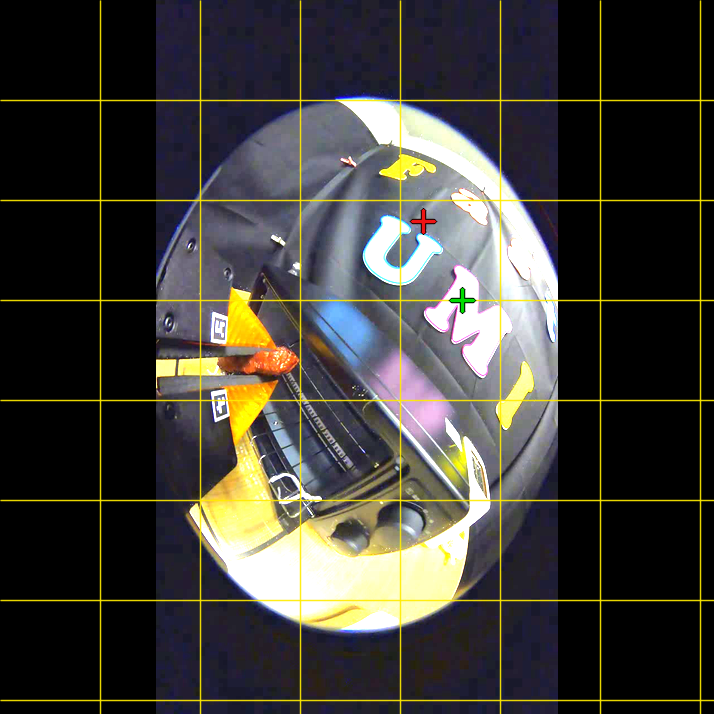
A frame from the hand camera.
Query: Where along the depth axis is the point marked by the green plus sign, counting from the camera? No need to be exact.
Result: Roughly 53 cm from the viewpoint.
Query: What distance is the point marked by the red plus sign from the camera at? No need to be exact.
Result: The point marked by the red plus sign sits about 56 cm away.
